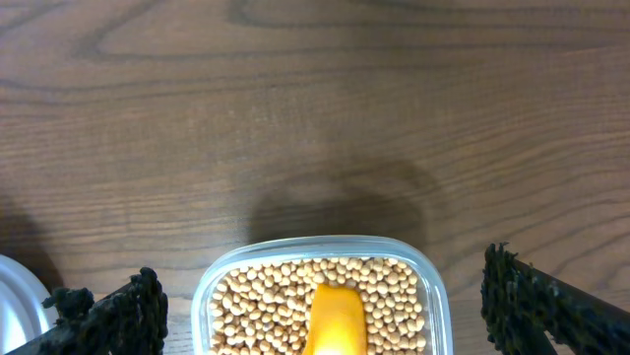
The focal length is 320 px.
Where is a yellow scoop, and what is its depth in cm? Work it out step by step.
Pixel: (338, 338)
Edges: (310, 319), (364, 319)
Span in the image = 364 - 310 = 54 px
Actual span: about 3.4 cm
Depth = focal length * actual span / span in the image = 320 * 3.4 / 54 = 20.1 cm
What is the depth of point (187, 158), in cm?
27.3
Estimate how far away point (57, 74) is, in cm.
27.7
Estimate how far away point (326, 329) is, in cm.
18.8
